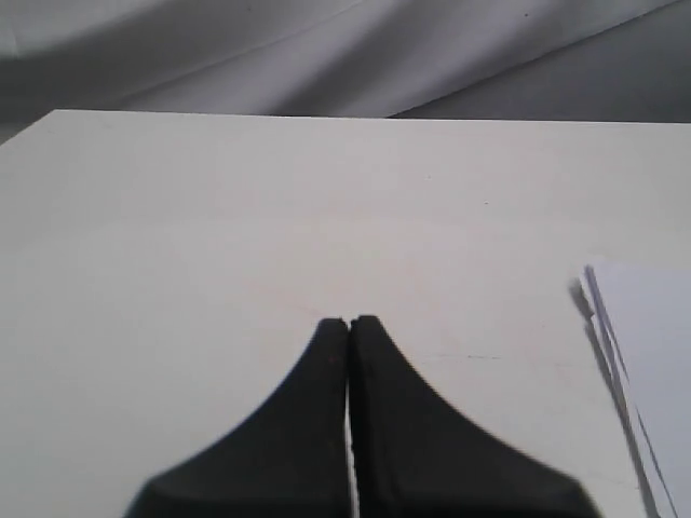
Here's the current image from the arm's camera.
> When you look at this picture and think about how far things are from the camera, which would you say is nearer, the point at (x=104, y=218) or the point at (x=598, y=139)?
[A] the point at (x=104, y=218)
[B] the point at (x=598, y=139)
[A] the point at (x=104, y=218)
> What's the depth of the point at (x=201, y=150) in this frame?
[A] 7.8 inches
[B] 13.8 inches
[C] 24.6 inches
[C] 24.6 inches
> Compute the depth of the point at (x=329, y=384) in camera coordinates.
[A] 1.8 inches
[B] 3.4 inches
[B] 3.4 inches
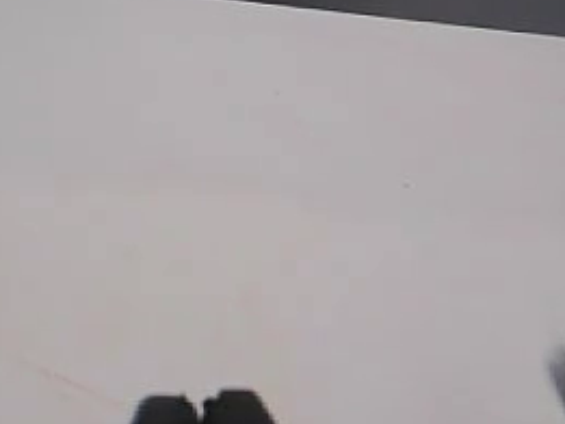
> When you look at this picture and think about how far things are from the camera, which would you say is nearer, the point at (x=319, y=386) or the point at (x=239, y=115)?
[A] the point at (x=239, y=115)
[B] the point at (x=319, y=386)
[B] the point at (x=319, y=386)
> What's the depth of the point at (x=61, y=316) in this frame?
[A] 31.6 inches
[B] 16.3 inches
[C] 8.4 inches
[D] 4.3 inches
[B] 16.3 inches
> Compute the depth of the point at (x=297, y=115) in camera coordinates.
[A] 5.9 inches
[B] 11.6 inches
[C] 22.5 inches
[C] 22.5 inches
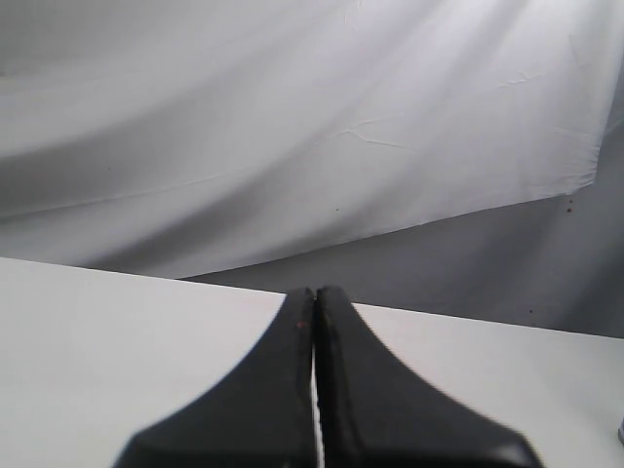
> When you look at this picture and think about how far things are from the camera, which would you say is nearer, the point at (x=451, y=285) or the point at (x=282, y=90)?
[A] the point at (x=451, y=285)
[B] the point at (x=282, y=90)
[B] the point at (x=282, y=90)
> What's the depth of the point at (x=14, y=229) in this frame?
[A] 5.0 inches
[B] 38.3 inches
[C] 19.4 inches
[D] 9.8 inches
[B] 38.3 inches
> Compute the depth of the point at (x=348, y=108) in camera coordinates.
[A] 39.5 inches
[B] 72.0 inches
[A] 39.5 inches
